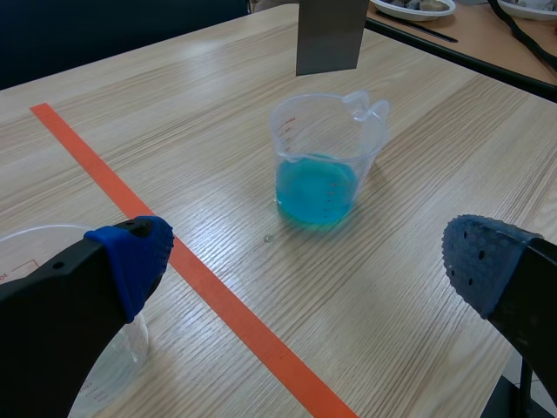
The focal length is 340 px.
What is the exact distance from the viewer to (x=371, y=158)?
26.5 cm

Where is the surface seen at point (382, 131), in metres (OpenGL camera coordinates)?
(0.081, 0.067, -0.273)

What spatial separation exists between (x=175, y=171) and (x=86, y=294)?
0.942ft

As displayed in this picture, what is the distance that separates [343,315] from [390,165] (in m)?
0.190

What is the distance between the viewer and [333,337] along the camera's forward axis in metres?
0.248

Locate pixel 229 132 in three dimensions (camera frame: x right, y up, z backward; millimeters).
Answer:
(-61, 96, -398)

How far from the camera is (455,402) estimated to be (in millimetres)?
224

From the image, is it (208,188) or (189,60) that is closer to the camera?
(208,188)

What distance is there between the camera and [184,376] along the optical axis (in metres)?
0.225

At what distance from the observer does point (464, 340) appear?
251 mm

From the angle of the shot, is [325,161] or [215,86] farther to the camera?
[215,86]

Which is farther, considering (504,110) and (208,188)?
(504,110)

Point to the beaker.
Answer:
(324, 160)

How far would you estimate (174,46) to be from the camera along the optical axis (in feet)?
1.772

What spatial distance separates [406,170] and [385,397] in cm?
23.5

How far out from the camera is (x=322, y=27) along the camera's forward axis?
0.289m

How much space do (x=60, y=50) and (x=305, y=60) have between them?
1.308 ft

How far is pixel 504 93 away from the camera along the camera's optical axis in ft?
1.626
